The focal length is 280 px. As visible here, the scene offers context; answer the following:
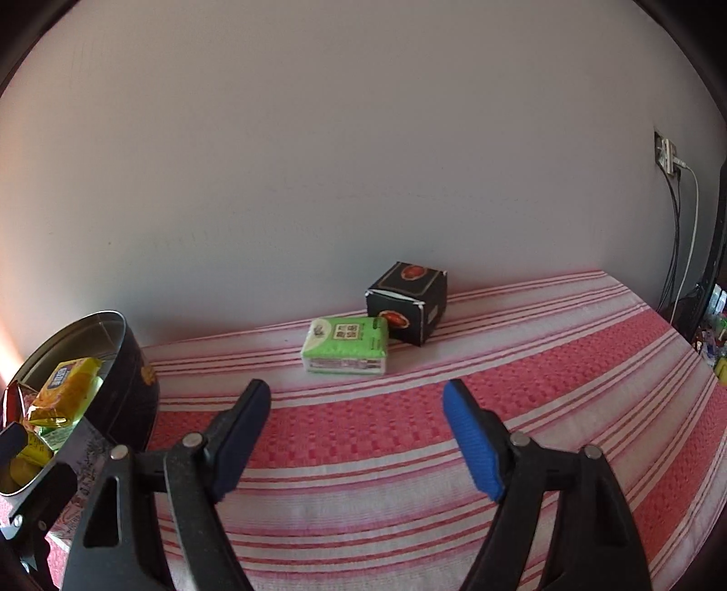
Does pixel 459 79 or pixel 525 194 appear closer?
pixel 459 79

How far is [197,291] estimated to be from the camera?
0.880 ft

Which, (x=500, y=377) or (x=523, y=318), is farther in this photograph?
(x=523, y=318)

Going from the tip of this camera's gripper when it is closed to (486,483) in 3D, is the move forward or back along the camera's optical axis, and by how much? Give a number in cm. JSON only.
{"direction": "back", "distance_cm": 6.6}

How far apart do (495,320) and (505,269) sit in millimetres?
90

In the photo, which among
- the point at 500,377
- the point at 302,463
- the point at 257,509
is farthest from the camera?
the point at 500,377

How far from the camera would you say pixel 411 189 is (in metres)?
0.250

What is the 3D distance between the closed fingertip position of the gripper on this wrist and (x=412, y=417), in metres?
0.078

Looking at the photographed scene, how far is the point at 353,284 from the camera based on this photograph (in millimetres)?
294

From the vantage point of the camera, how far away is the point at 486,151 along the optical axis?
9.27 inches

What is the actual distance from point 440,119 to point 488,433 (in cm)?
26.3

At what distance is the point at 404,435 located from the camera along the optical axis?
173mm

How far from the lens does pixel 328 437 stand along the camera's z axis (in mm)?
176

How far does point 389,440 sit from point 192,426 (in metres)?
0.156

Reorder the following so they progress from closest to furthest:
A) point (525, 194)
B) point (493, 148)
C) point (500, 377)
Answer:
1. point (500, 377)
2. point (493, 148)
3. point (525, 194)

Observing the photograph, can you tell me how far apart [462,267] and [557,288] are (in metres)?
0.150

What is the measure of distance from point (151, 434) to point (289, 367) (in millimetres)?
143

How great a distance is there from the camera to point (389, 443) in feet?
0.554

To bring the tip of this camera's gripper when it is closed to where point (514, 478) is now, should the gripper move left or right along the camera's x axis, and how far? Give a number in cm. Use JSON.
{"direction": "right", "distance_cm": 4.0}

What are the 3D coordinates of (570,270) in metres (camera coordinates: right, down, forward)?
(0.331, -0.059, 0.338)

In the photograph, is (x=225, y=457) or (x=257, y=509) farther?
(x=257, y=509)

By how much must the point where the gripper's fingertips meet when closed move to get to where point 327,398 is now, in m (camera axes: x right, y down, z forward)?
(-0.023, 0.032, 0.078)

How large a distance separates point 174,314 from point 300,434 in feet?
0.698

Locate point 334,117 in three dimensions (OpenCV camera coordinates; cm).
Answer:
(-1.9, -16.7, 20.4)

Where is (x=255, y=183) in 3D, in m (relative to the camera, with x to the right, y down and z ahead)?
(-0.092, -0.113, 0.224)

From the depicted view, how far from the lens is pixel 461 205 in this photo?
26.5 cm

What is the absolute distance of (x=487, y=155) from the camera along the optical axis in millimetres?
238
